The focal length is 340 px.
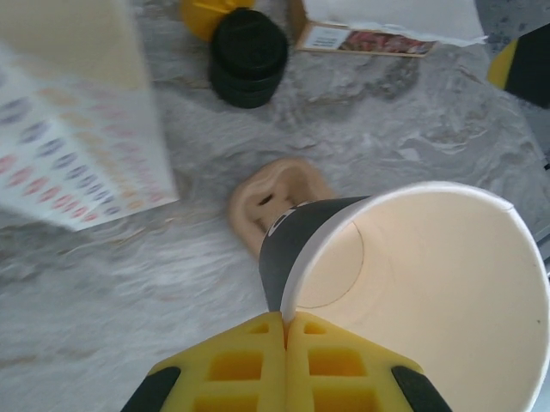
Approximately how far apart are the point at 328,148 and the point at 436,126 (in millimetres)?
183

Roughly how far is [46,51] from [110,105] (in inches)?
1.18

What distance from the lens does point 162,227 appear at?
1.247 ft

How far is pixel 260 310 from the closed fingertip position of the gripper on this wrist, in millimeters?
315

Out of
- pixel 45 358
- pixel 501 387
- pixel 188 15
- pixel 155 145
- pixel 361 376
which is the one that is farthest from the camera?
pixel 188 15

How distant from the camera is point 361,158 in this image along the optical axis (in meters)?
0.460

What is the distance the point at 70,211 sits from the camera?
11.17 inches

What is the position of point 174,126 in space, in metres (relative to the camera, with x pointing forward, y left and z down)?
(0.400, 0.124, -0.095)

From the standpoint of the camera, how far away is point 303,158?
438mm

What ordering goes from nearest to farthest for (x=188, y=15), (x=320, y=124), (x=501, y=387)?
1. (x=501, y=387)
2. (x=188, y=15)
3. (x=320, y=124)

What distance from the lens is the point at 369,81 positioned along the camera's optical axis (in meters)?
0.482

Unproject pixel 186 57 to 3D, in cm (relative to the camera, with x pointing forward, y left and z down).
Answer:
(41.5, 11.5, -18.5)

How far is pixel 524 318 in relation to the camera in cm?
10.6

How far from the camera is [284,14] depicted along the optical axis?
1.511 ft

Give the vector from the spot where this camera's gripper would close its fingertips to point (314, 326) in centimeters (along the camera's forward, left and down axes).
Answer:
(-1.2, -0.7, -0.6)

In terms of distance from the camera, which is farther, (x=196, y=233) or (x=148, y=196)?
(x=196, y=233)

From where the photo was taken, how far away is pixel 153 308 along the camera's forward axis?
36.6 centimetres

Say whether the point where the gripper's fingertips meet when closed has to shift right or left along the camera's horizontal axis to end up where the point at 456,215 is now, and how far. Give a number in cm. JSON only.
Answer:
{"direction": "right", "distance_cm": 5.8}

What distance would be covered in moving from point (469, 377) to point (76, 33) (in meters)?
0.191

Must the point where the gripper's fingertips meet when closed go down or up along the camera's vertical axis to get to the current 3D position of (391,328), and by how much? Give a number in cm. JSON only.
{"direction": "down", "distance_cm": 2.0}

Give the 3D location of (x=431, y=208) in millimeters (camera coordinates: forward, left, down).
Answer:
(117, -53, 1)

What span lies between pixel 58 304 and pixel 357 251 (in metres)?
0.323

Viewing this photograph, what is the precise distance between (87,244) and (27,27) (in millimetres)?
282

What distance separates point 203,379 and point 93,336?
35.3 centimetres

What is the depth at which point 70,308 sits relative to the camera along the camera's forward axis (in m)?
0.345

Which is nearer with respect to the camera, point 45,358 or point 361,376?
point 361,376

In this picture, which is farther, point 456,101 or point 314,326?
point 456,101
